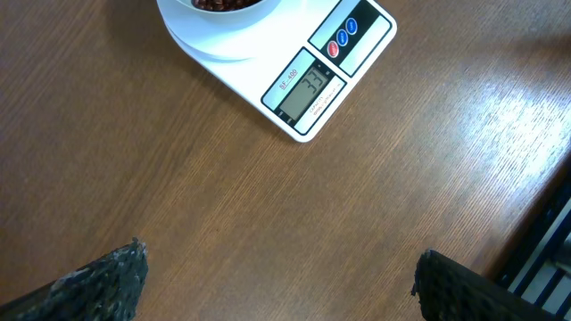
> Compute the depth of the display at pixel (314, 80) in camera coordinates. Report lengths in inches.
About 11.0 in.
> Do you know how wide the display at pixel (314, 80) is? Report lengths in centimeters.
About 2.1 cm.
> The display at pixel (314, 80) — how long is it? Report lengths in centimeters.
About 5.1 cm.
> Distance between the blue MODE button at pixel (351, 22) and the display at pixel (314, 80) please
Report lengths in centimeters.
About 6.8 cm.
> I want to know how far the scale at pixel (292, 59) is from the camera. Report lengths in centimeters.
About 27.8 cm.
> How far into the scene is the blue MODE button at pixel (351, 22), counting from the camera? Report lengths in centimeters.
About 28.0 cm.
